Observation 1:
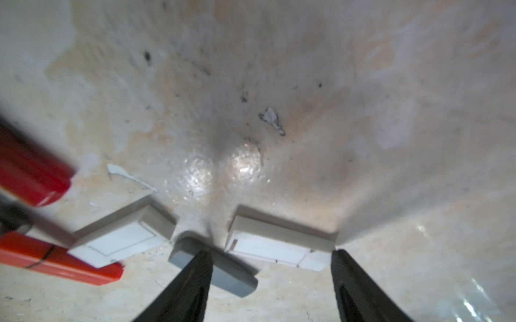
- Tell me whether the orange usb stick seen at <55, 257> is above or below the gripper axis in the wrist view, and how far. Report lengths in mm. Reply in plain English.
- Just 5 mm up.
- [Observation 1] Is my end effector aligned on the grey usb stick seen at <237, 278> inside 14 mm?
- no
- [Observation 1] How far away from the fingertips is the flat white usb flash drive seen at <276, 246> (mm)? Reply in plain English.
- It measures 12 mm.
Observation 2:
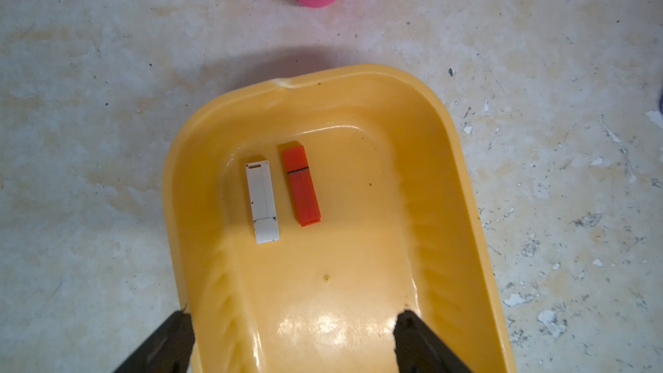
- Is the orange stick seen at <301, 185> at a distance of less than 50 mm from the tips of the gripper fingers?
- no
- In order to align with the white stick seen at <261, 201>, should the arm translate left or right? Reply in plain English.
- I'm going with left.
